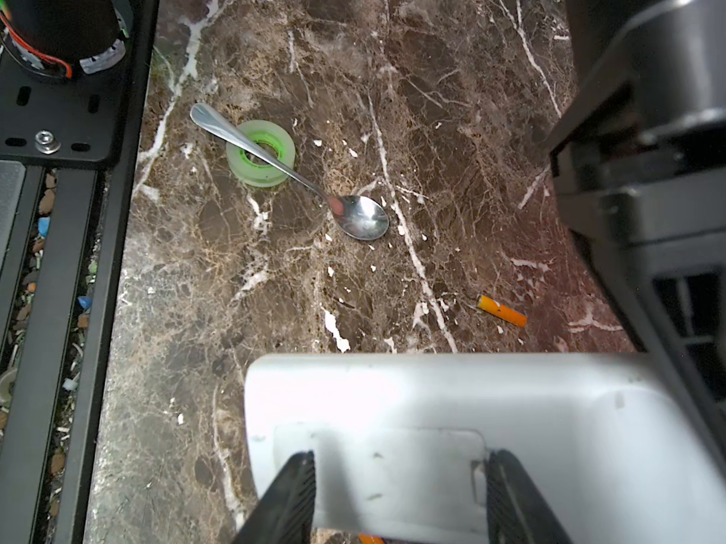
### In a per-half count of items, which half's total, right or left, does the batteries not add to?
left

### Is it true or false that the batteries lies on the side of the green tape roll opposite the right?
false

### If you push the green tape roll sideways from its left side, as seen from the camera, does it move toward the gripper or away from the gripper?
toward the gripper

